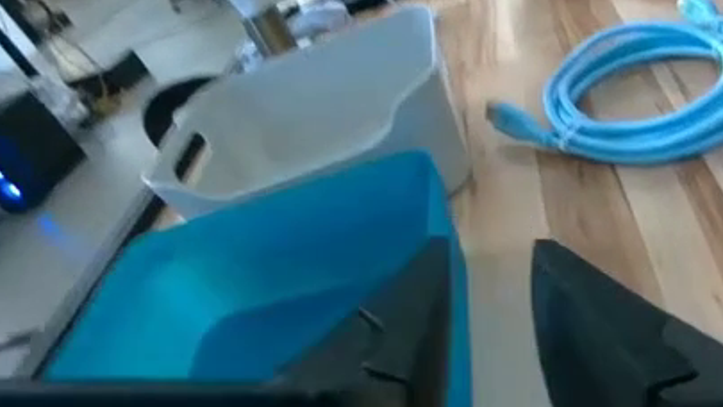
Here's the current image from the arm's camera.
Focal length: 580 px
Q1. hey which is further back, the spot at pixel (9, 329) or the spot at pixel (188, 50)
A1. The spot at pixel (188, 50) is the farther one.

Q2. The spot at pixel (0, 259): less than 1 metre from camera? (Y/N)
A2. N

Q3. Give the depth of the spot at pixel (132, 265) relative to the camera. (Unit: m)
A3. 0.342 metres, roughly.

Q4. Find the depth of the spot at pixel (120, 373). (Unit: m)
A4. 0.316 metres or so.

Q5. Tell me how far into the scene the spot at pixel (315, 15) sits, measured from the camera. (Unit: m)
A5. Roughly 0.673 metres.

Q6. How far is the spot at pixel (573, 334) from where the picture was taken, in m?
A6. Roughly 0.079 metres from the viewpoint.

